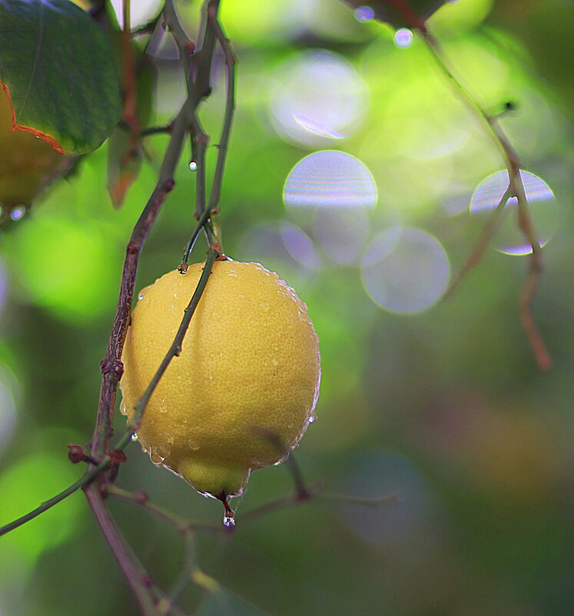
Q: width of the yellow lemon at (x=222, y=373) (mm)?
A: 68 mm.
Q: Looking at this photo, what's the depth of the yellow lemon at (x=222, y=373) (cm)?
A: 35.4 cm.
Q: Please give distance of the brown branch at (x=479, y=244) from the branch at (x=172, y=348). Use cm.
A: 15.4 cm.
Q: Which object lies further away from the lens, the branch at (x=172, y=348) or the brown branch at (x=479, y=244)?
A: The brown branch.
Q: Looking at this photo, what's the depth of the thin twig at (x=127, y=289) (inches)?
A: 13.3 in.
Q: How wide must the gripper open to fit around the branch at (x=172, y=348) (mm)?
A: 3 mm.
